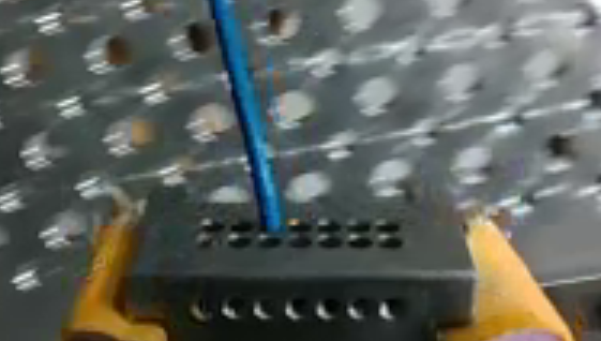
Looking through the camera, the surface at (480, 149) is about 228 millimeters away.
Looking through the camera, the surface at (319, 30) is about 222 millimeters away.
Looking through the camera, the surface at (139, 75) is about 224 millimeters away.
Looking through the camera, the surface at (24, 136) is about 228 millimeters away.
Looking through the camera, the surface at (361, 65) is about 224 millimeters away.
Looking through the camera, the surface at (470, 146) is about 227 millimeters away.
